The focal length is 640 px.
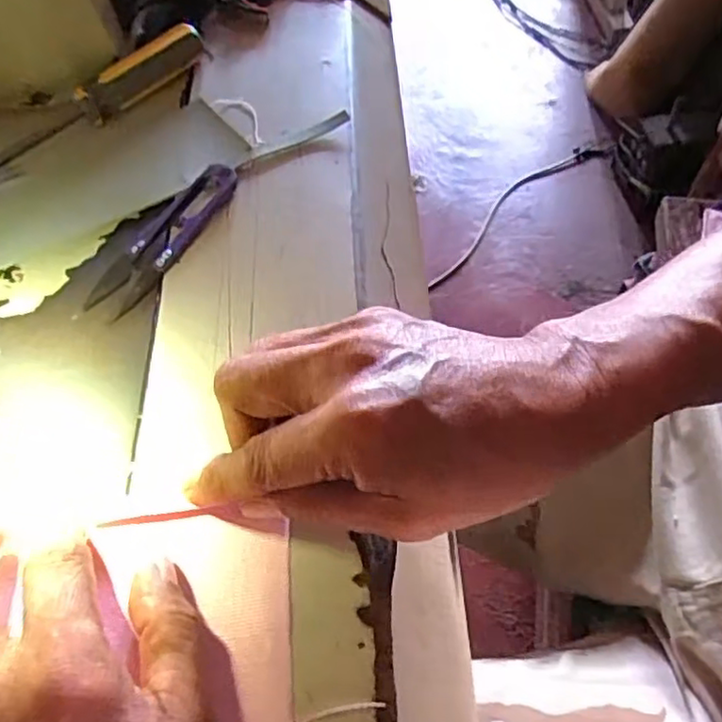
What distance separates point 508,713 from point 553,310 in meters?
0.93

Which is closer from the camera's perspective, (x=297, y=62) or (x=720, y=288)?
(x=720, y=288)

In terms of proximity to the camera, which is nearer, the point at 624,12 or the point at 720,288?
the point at 720,288

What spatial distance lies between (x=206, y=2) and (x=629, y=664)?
1.583 feet

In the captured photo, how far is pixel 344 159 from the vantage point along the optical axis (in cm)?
34.6

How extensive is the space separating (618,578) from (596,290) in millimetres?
860

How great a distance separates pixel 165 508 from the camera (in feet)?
0.78

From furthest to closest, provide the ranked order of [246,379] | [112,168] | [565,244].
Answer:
[565,244], [112,168], [246,379]

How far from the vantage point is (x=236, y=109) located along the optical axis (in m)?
0.37

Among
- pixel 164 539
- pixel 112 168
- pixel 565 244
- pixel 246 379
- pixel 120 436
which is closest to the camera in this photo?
pixel 246 379

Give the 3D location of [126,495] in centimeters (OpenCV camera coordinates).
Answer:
(-8.9, 5.1, 24.4)

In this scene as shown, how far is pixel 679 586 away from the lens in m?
0.35

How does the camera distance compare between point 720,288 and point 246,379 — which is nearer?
point 246,379

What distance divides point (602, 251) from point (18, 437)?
47.68 inches

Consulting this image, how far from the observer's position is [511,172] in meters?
1.44

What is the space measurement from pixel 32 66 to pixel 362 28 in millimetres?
204

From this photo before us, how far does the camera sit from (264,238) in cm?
31.2

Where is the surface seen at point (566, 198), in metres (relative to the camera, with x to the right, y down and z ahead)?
(0.443, -0.350, 1.387)

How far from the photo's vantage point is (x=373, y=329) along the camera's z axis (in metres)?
0.21

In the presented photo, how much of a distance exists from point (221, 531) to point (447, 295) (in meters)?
1.02

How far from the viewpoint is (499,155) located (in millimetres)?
1471

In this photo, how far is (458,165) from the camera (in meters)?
1.48

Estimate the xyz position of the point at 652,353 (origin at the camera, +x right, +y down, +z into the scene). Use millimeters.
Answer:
(99, -2, 219)
